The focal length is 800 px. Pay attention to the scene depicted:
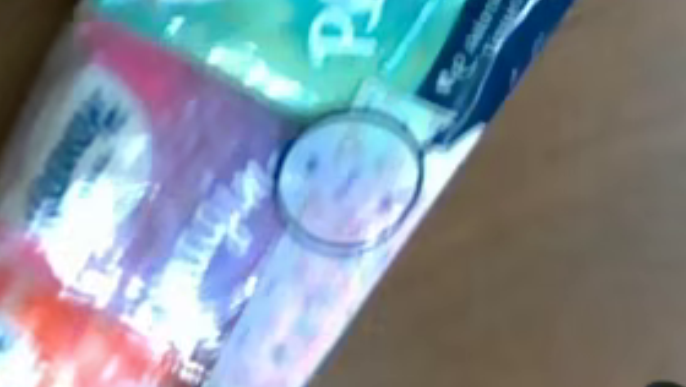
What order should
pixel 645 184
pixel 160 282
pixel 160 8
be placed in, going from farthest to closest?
pixel 645 184 → pixel 160 282 → pixel 160 8

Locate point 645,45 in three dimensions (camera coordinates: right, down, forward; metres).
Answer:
(0.071, -0.036, 0.200)

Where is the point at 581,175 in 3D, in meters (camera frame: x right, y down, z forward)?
(0.059, -0.005, 0.211)

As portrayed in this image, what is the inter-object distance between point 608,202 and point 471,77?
0.089 metres

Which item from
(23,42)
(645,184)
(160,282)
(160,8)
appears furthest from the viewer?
(645,184)

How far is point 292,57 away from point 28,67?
0.087 metres

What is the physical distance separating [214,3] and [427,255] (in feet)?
0.353

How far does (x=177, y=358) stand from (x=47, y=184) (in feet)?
0.142

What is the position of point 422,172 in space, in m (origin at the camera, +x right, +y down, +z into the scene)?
(0.014, -0.004, 0.147)

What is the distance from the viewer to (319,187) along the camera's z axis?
5.70 inches

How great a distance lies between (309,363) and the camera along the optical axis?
16.0 cm

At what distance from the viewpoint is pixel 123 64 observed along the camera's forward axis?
0.133 metres

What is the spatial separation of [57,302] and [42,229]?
1.6cm

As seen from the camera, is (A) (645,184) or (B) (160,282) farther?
(A) (645,184)

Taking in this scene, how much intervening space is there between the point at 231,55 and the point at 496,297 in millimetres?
118

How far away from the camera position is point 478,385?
233 mm

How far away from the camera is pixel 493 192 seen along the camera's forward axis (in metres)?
0.211

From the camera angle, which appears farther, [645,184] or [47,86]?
[645,184]

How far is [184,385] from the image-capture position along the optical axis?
0.522 ft

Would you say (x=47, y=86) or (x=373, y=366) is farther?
(x=373, y=366)

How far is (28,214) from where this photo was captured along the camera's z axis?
14.3 centimetres

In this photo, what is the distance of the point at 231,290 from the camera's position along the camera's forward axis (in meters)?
0.151

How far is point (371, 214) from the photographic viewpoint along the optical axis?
0.486ft
